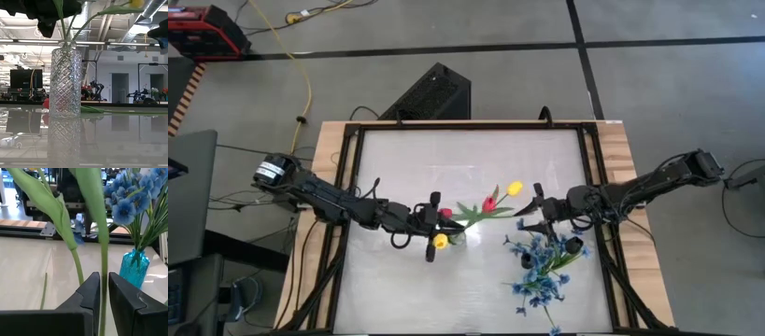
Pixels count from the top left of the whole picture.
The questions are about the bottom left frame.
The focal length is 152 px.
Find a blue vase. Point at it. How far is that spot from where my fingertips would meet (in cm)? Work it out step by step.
Where the fingertips would meet: at (104, 280), depth: about 11.0 cm
Blue vase: at (135, 269), depth: about 36.1 cm
Ahead = object depth - fingertip depth = 36.1 - 11.0 = 25.1 cm
Right of the fingertips: about 9.8 cm
Down from the fingertips: about 1.8 cm
Straight-line distance = sqrt(ahead^2 + right^2 + down^2) = sqrt(25.1^2 + 9.8^2 + 1.8^2) = 27.0 cm
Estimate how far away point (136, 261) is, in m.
0.355
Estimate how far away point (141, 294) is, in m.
0.071
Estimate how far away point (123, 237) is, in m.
0.614
